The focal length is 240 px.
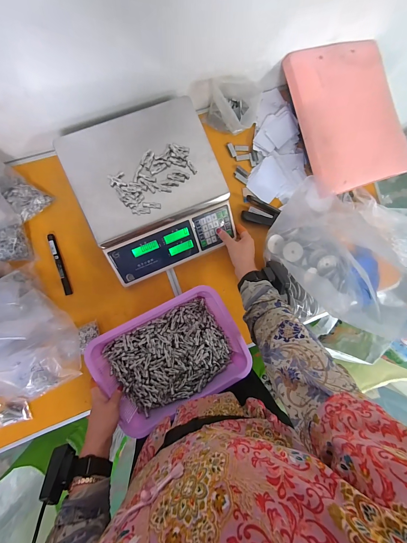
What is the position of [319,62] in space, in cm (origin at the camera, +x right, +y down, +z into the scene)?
(25.4, -45.8, 52.4)

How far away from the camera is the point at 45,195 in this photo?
0.530 meters

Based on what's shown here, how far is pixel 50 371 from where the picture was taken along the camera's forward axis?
511 millimetres

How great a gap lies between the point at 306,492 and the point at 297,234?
44.3 centimetres

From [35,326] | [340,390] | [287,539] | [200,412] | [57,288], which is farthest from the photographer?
[57,288]

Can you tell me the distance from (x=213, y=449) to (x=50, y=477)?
305 millimetres

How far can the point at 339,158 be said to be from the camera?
0.538m

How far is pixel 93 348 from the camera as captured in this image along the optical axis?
1.580 feet

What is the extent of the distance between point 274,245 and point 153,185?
289mm

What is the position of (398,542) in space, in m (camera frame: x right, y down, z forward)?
(0.116, 0.162, 0.142)

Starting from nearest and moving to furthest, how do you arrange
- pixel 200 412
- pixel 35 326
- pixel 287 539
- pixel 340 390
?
pixel 287 539
pixel 340 390
pixel 200 412
pixel 35 326

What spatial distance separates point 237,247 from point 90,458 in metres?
0.451

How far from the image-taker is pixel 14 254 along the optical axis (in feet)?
1.671

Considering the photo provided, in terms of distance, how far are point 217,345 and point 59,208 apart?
48.2 centimetres

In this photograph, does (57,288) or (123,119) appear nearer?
(123,119)

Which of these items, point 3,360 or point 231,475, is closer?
point 231,475

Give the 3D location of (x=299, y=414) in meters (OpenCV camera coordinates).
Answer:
(0.116, 0.172, 0.287)

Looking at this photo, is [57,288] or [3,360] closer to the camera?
[3,360]

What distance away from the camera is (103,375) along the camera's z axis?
0.497 metres

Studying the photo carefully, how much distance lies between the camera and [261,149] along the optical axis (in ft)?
1.980

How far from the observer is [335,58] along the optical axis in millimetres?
527

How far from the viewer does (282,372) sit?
323mm

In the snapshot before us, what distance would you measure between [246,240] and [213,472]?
1.334 feet
